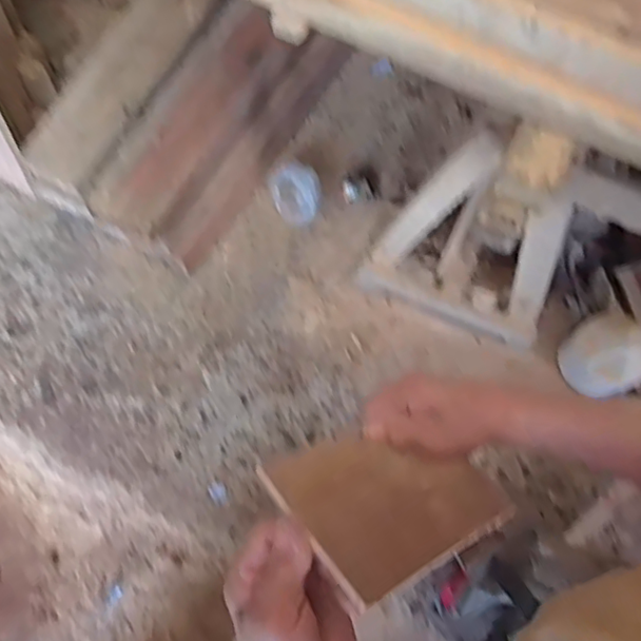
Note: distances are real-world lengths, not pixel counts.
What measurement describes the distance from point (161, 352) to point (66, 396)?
0.777ft

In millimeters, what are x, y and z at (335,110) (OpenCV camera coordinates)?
(40, -553, 1622)

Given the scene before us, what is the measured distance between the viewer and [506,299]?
1360 mm

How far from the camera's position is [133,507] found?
1395 millimetres

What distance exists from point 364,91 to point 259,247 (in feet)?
1.649

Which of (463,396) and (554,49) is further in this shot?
(554,49)

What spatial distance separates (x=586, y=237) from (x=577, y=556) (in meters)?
0.912

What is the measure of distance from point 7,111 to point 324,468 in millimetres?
1450

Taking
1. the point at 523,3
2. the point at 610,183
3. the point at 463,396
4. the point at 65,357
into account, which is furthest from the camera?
the point at 65,357

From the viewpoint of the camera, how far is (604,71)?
1.914ft

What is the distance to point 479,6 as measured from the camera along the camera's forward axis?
23.38 inches

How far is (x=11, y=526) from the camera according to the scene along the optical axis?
1.490 meters

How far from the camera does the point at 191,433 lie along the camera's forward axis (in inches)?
55.96

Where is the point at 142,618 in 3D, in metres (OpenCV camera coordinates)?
(-0.399, 0.670, 1.387)

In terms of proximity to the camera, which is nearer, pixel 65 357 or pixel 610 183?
pixel 610 183

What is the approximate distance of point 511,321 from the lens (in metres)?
1.327

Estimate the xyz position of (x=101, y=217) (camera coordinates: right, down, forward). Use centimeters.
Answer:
(-46.7, -22.0, 131.7)

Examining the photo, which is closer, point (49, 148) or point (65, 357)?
point (49, 148)

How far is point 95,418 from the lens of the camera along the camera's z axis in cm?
142.6

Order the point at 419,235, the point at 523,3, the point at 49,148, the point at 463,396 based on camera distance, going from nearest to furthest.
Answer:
the point at 463,396
the point at 523,3
the point at 419,235
the point at 49,148

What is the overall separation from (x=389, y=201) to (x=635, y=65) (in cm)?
99.1

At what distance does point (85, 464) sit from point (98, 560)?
9.04 inches

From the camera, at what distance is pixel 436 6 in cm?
61.5
